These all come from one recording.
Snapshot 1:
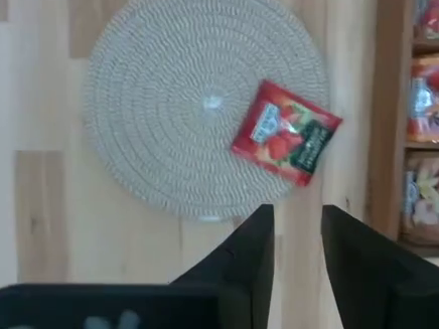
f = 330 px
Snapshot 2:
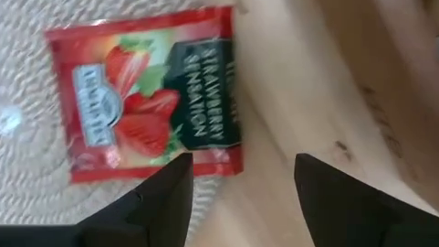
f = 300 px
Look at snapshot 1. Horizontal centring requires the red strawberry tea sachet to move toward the left.
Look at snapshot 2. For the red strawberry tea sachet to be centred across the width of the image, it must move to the right.
